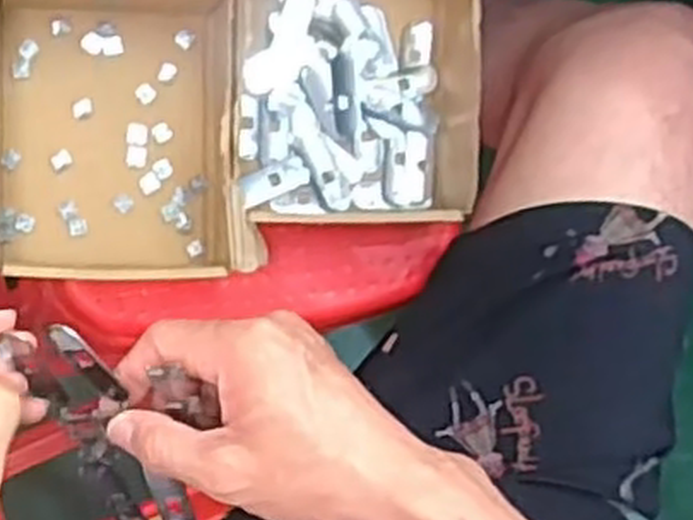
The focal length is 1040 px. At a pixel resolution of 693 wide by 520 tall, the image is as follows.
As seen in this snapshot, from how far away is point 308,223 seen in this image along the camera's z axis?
0.651 m

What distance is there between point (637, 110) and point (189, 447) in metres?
0.331

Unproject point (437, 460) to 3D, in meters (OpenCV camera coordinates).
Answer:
(0.034, 0.082, 0.439)

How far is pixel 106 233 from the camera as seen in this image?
602 mm

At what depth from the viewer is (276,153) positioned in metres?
0.632

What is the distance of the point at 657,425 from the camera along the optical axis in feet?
1.946

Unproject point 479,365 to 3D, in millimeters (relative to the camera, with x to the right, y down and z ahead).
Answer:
(68, 57, 586)

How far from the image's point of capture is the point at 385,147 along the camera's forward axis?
65.3 centimetres

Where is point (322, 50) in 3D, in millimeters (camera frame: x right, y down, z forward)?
(-18, -126, 641)

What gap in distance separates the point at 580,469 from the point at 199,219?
25.1cm

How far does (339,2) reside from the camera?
65.1 cm

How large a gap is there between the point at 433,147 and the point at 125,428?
0.977ft

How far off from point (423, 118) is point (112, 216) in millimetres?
200

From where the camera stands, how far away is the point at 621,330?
0.588m

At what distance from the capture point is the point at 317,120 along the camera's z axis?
2.102 ft

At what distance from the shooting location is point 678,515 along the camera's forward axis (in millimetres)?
1226
